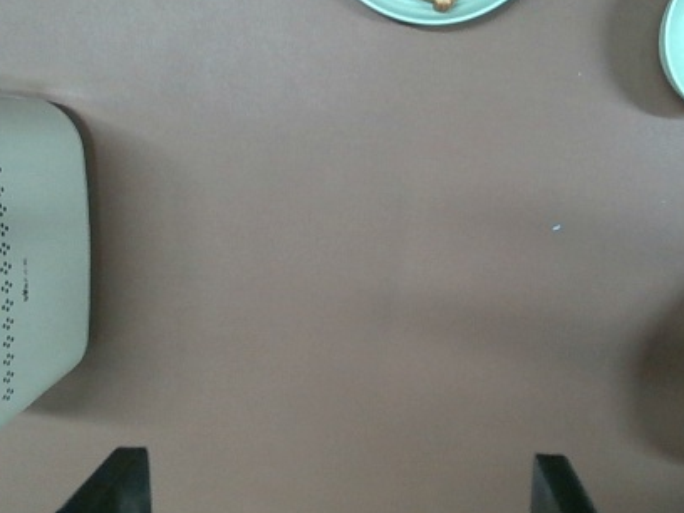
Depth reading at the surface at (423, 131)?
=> 55.1 centimetres
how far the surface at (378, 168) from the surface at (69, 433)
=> 38.8 centimetres
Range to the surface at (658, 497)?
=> 60.7 centimetres
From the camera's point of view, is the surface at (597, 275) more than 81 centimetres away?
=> no
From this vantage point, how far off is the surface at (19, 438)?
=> 64.2 centimetres
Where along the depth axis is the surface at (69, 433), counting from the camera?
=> 63.8 centimetres
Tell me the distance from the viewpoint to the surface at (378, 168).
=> 56.1 centimetres
